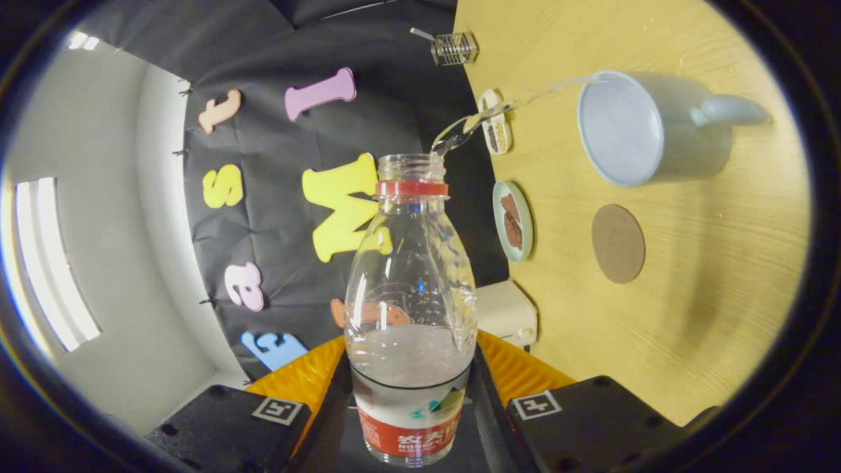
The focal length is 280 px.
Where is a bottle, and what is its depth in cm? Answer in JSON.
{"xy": [411, 323], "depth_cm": 9.2}
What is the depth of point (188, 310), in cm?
119.8
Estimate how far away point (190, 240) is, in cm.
112.3
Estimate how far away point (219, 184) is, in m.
1.003
